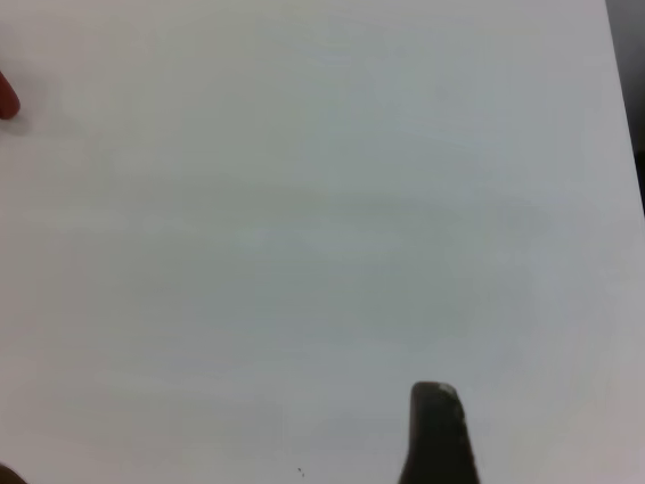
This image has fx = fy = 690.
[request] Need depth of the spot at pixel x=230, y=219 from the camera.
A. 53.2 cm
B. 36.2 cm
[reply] A
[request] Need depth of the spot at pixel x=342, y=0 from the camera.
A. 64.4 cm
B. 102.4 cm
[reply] A
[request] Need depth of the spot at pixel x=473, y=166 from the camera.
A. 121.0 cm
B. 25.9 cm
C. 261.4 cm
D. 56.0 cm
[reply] D
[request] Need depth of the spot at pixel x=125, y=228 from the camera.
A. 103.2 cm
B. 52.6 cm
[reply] B
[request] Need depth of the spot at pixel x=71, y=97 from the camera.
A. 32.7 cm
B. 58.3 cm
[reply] B
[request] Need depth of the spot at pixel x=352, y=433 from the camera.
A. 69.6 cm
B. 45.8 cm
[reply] B
